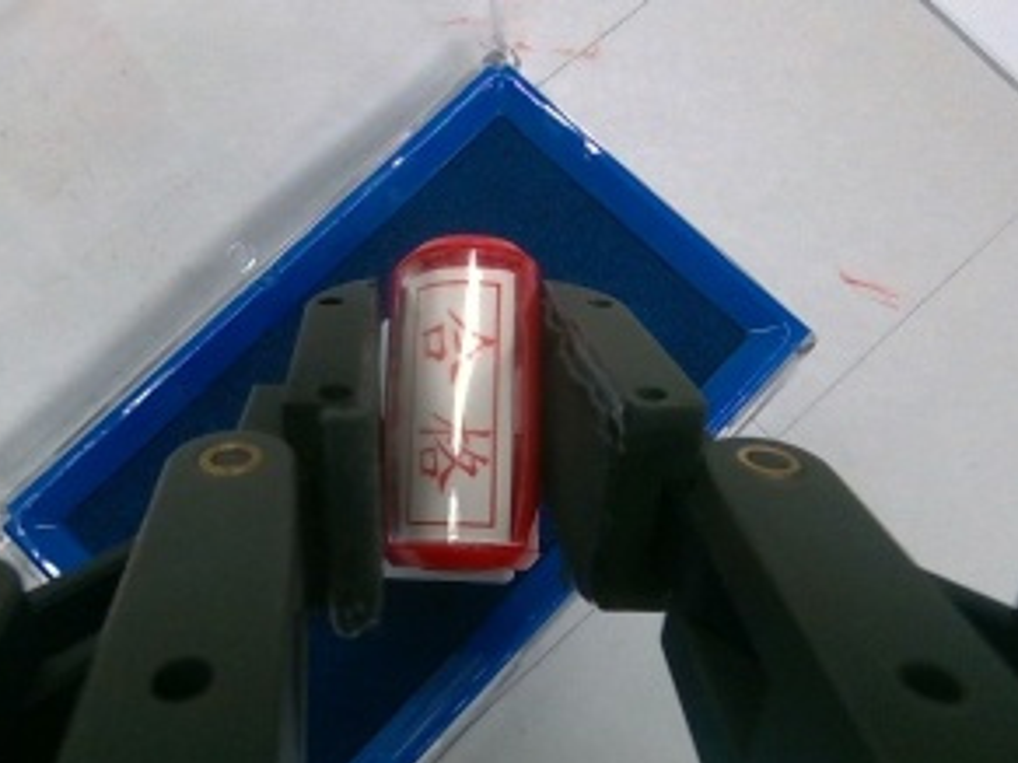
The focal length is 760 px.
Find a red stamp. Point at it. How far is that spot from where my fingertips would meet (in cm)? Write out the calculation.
Where the fingertips would meet: pixel (439, 387), depth ~ 10.8 cm
Red stamp: pixel (460, 411), depth ~ 10.4 cm
Forward = object depth - fingertip depth = 10.4 - 10.8 = -0.4 cm
Right of the fingertips ~ 0.3 cm
Down from the fingertips ~ 0.3 cm
Total distance = sqrt(forward**2 + right**2 + down**2) = sqrt((-0.4)**2 + 0.3**2 + 0.3**2) = 0.6 cm
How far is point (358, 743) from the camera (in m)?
0.13
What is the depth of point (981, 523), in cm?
15.5
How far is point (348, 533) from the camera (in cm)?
8.7
